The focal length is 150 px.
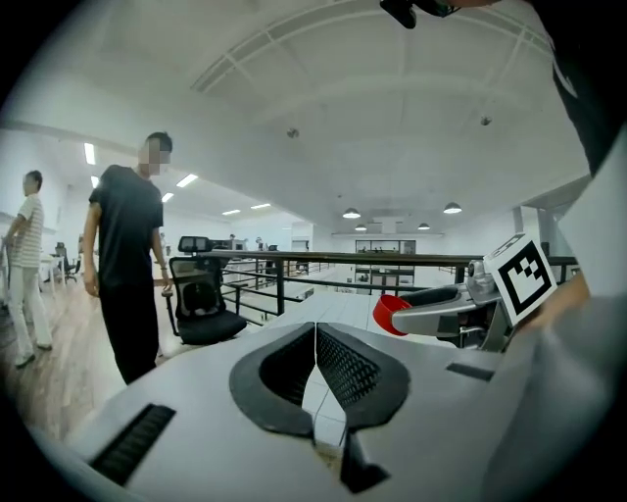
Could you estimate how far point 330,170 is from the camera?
13.218 ft

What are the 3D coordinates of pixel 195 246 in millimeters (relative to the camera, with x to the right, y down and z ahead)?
(-1232, -47, 1287)

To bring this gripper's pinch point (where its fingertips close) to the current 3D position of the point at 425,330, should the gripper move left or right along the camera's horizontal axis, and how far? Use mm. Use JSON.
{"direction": "right", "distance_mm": 112}

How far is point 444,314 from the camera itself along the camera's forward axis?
11.7cm

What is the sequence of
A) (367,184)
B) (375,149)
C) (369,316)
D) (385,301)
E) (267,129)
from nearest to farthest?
1. (385,301)
2. (369,316)
3. (267,129)
4. (375,149)
5. (367,184)

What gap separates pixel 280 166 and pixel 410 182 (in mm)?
4147

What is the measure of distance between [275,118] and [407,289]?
136.75 inches

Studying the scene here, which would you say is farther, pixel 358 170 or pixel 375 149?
pixel 358 170

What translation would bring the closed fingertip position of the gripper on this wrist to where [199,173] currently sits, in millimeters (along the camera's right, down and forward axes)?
(-1775, -1249, 1662)

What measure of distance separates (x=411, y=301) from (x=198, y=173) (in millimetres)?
2780

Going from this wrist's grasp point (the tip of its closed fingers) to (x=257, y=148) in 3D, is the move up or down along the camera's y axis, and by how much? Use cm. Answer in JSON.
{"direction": "up", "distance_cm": 216.3}

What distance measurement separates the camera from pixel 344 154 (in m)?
3.374

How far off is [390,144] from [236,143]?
3.345 meters

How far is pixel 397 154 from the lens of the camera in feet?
10.290

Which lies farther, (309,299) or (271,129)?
(271,129)

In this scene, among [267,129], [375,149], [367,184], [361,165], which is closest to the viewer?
[267,129]

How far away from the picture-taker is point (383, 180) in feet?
14.262

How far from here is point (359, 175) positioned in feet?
13.863

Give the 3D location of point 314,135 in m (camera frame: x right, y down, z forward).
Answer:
(-0.002, -2.559, 2.801)

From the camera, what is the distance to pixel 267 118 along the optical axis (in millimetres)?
2254

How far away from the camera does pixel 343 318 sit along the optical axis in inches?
22.65

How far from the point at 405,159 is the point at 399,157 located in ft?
0.638

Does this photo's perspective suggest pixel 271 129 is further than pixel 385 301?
Yes

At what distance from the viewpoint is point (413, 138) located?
2521 mm

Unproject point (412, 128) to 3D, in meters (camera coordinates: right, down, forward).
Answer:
(2.082, -2.606, 2.273)

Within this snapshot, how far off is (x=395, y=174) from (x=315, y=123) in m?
2.849

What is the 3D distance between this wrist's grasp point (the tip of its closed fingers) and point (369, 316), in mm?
575
